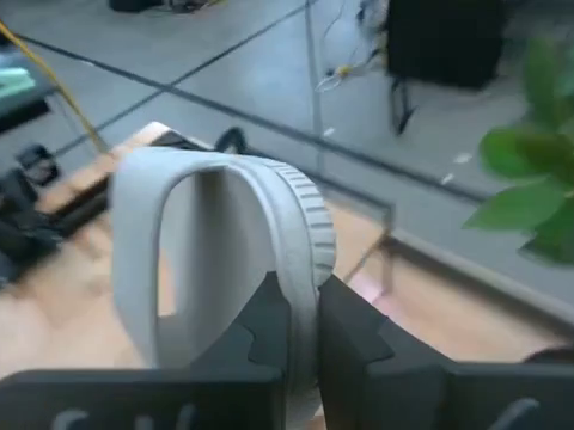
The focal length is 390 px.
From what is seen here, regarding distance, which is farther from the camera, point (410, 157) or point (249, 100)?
point (249, 100)

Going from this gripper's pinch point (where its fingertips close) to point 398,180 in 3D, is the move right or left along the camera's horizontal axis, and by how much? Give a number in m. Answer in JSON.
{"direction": "right", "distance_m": 0.548}

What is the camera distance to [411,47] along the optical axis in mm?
2323

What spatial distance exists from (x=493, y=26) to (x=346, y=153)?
40.05 inches

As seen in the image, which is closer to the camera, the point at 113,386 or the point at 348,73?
the point at 113,386

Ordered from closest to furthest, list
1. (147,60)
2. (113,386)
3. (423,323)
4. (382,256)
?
1. (113,386)
2. (423,323)
3. (382,256)
4. (147,60)

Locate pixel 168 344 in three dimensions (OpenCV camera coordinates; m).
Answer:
(-0.046, 0.050, 0.147)

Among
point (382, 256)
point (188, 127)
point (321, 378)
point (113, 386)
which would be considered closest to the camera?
point (113, 386)

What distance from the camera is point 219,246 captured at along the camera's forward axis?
0.14 meters

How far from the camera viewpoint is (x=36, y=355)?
52.6 cm

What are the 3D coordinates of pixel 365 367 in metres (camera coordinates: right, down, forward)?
(0.013, 0.025, 0.064)

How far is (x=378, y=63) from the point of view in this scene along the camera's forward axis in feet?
9.25

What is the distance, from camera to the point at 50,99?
2.814 feet

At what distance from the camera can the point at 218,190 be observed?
0.14 meters

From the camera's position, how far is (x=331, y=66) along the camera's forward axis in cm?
288.2

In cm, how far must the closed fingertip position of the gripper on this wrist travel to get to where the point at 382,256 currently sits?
48.0

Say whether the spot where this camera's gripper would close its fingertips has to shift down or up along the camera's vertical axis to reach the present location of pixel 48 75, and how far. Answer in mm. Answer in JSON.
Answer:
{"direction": "up", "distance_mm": 355}

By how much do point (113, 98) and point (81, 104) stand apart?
289mm

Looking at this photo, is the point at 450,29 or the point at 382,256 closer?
the point at 382,256

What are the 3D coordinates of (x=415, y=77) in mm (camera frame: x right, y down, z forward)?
(792, -855, 2445)

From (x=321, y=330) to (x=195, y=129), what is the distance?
8.720 feet

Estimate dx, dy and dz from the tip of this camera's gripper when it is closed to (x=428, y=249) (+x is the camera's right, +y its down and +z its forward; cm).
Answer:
(19.3, 2.8, 44.1)

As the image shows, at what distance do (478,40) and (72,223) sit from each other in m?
2.30

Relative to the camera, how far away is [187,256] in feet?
0.49

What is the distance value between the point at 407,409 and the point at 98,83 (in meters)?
3.98

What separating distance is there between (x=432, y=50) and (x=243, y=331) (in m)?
2.58

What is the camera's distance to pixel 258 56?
3.23m
